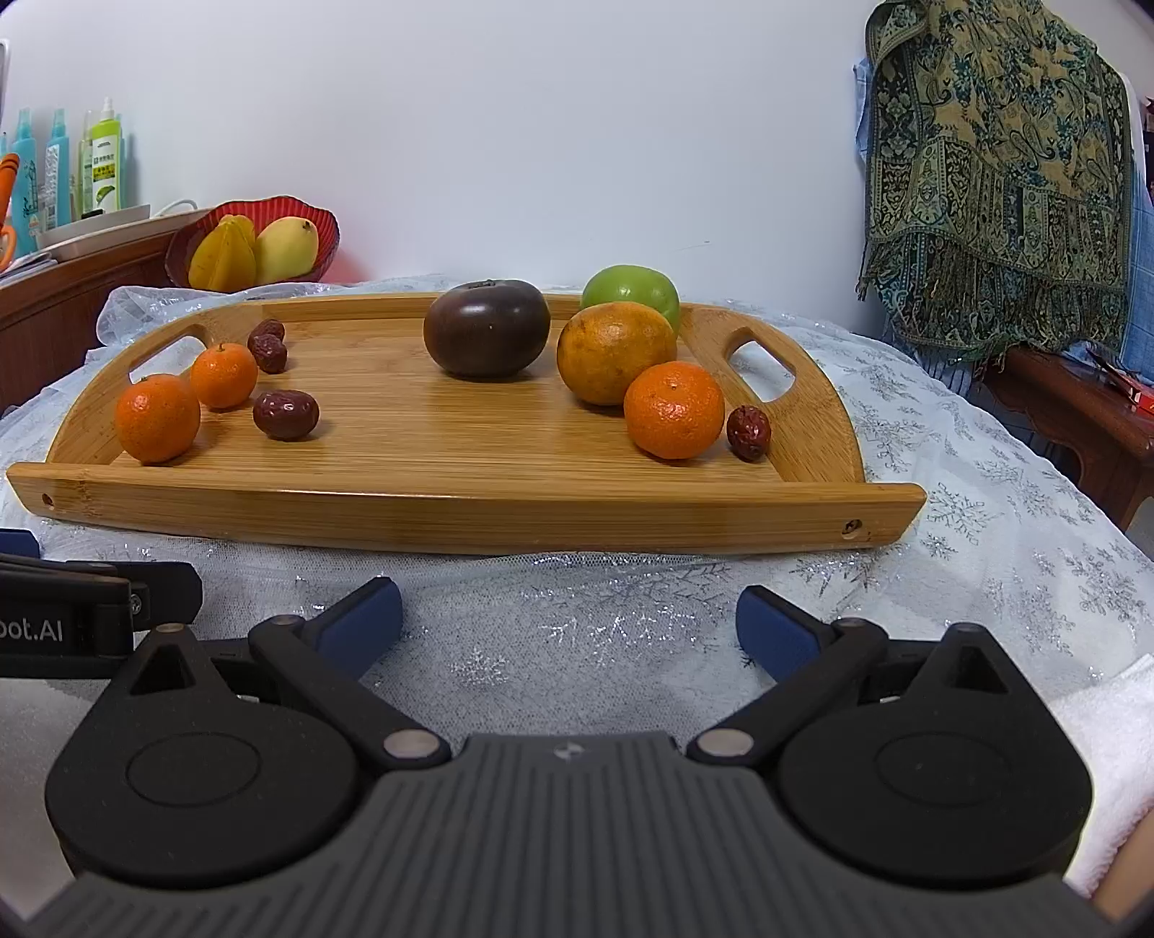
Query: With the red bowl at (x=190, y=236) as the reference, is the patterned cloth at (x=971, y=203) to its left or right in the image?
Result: Right.
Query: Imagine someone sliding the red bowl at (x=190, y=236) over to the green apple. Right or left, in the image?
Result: Right.
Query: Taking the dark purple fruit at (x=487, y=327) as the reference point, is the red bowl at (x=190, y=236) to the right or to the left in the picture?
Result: Left.
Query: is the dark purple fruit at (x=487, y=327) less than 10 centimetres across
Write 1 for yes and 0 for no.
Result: 1
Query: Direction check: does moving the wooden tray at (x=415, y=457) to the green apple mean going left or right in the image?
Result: Right.
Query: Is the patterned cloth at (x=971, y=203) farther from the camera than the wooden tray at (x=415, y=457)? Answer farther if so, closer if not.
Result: Farther.
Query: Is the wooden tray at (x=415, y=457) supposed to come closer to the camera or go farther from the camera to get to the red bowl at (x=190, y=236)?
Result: Farther.
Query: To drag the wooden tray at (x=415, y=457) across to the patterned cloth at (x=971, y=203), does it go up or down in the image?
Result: Up.
